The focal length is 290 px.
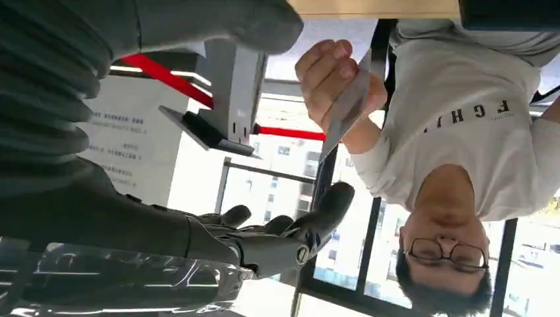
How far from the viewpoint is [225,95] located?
110.2cm

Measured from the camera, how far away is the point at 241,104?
1.169 meters

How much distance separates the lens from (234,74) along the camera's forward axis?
1114 mm

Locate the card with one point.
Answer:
(347, 109)

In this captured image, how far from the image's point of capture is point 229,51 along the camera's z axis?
44.22 inches

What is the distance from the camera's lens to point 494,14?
0.989 ft

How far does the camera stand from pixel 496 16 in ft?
0.990

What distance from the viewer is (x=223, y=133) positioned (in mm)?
1083
